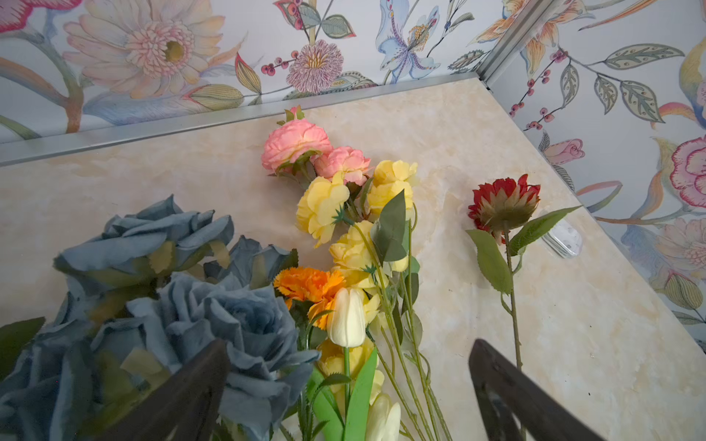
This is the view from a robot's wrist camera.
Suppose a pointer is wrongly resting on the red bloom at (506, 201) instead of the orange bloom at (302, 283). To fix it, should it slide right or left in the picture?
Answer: left
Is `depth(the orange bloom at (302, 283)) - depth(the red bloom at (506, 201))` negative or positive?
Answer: negative
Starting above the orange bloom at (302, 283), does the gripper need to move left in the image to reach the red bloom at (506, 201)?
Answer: no
